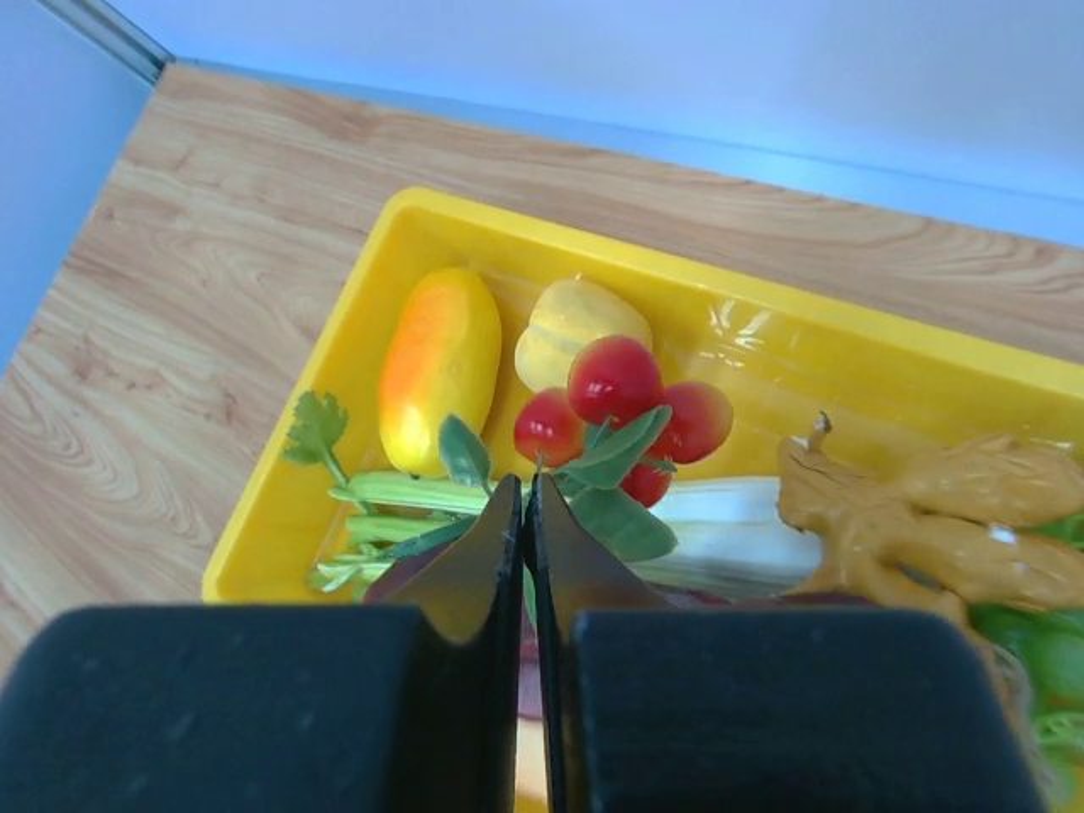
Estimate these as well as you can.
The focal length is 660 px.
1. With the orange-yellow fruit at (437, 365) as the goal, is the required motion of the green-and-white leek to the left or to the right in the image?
left
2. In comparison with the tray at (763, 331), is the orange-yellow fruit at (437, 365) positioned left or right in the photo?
left
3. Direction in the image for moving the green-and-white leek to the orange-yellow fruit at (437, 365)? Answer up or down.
up
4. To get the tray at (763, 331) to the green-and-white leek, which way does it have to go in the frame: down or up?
down
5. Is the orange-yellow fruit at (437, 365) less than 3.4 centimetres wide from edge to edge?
no
